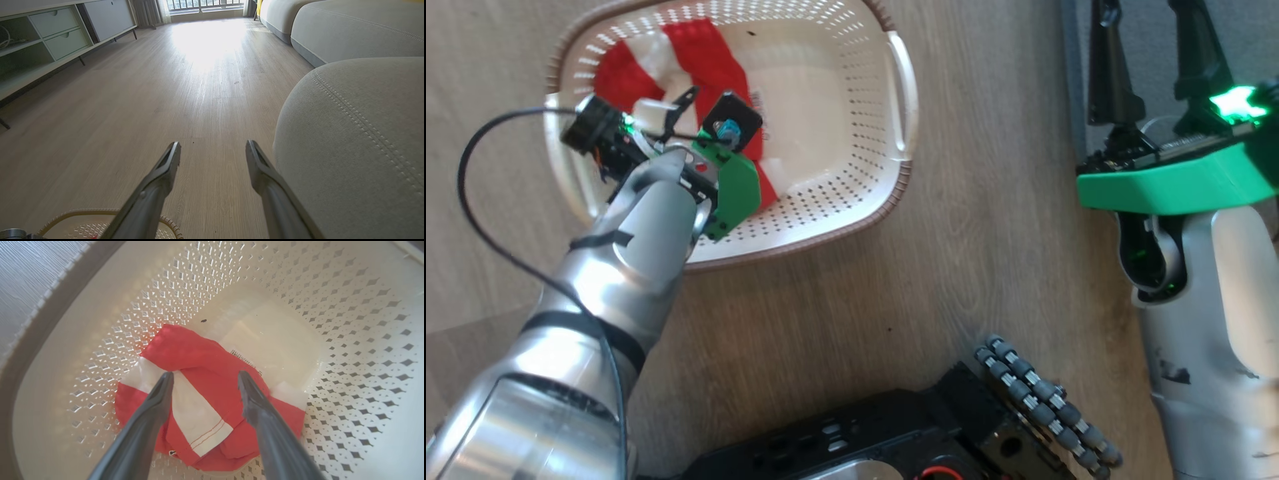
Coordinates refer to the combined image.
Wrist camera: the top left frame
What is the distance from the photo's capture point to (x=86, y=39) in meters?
1.348

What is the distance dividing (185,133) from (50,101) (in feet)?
3.295

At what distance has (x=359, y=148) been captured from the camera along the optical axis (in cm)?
18.8

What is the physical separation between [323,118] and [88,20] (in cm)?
182.7

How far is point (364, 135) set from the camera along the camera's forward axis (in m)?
0.188

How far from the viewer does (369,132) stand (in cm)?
18.4

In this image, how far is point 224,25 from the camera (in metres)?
2.315

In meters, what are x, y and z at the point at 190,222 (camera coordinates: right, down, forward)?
(-0.056, 0.270, 0.421)

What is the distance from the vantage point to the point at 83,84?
3.816 feet

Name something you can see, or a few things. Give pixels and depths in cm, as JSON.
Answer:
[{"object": "grey seat", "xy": [348, 149], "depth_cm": 20.2}]

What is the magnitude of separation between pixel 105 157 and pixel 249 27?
216.6 cm

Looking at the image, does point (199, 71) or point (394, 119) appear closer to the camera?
point (394, 119)

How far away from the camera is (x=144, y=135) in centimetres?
69.7

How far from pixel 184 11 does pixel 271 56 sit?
92.15 inches

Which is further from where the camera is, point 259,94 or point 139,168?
point 259,94

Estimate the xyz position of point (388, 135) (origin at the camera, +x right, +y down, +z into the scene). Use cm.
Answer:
(19.1, 1.8, 16.8)

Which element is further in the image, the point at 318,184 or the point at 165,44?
the point at 165,44

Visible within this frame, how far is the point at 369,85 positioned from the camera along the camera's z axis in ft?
0.718
